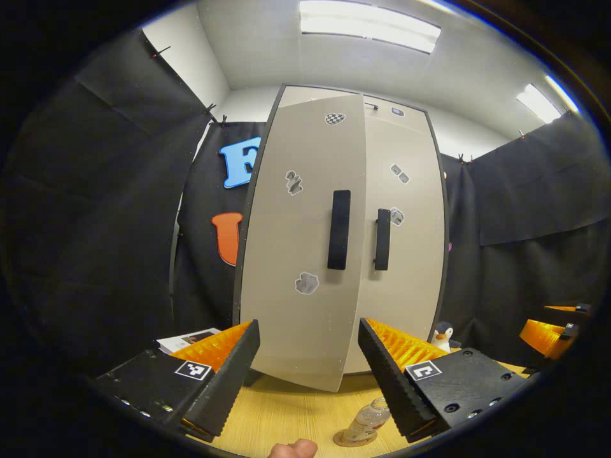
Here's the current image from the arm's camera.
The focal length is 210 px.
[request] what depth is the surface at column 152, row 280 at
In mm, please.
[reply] 657 mm
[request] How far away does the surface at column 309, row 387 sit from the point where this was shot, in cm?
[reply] 29.4 cm
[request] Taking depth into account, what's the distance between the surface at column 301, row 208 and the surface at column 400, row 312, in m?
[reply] 0.340 m
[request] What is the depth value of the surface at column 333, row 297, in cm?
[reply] 32.2 cm
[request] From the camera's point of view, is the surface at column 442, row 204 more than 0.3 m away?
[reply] Yes
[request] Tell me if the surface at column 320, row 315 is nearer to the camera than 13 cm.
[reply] No
